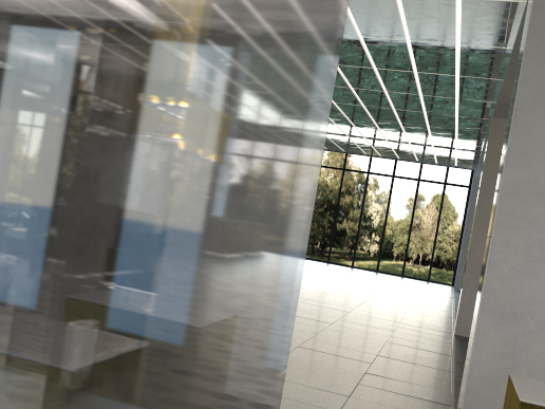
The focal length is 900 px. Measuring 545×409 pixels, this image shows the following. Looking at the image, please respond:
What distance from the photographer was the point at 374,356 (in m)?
17.2

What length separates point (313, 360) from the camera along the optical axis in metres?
15.2

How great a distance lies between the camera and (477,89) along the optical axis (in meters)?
23.7

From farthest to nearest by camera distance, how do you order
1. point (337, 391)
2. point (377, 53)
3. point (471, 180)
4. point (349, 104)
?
point (471, 180) → point (349, 104) → point (377, 53) → point (337, 391)

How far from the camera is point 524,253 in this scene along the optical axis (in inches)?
421

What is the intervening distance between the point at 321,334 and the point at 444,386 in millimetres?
3871

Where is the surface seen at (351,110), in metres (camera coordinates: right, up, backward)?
(2.43, 3.07, -31.32)

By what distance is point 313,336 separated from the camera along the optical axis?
18.3m

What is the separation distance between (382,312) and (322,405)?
15.1 metres

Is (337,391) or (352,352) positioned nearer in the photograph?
(337,391)

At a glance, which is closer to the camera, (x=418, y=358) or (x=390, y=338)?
(x=418, y=358)

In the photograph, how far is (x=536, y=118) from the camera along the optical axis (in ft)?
35.2

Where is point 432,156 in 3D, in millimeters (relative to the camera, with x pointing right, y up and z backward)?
(6998, 2209, -45316)

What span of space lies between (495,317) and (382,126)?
2456cm

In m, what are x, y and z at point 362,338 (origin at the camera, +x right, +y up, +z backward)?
(1.70, -2.71, -19.58)

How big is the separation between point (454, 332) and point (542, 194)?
14064mm

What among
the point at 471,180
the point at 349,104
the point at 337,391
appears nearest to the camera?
the point at 337,391

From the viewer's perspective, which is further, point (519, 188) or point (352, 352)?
point (352, 352)

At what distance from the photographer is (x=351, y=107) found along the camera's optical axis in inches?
1200

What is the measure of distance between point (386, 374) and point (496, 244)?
515 cm

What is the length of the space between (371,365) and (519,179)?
6.14 m

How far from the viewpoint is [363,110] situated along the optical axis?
101 feet

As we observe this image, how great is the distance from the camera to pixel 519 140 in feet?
35.3
